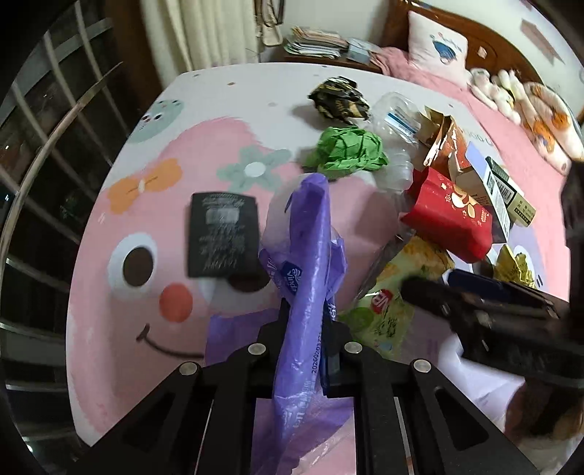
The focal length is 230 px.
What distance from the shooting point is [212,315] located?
0.531 feet

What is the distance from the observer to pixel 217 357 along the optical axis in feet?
0.484

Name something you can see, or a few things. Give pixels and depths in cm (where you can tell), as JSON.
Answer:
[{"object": "black-gold wrapper", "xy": [339, 97], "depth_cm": 20.6}, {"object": "green paper ball", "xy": [347, 149], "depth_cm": 18.0}, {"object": "black flat packet", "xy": [222, 234], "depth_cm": 17.1}, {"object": "table", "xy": [145, 311], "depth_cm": 15.7}, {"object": "purple plastic wrapper", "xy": [306, 255]}]

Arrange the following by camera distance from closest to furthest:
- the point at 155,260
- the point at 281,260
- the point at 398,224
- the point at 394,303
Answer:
the point at 281,260, the point at 394,303, the point at 155,260, the point at 398,224

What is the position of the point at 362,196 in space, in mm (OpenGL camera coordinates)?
(59, 53, -211)

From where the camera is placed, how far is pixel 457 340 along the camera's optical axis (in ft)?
0.527

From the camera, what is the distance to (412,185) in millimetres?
208

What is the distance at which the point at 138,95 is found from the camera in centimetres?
44.3

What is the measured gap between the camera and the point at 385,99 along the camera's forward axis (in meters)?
0.201

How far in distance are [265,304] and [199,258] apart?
64mm

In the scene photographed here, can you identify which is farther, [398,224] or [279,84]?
[279,84]

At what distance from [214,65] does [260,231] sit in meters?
0.623

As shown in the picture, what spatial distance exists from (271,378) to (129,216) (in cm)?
22.8

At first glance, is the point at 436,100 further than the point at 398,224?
Yes

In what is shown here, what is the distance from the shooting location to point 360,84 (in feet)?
1.027

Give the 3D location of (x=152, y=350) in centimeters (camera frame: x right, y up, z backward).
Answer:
(-12.5, -8.3, -14.5)

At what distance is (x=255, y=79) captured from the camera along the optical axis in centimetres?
30.1

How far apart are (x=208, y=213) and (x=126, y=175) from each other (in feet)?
0.543
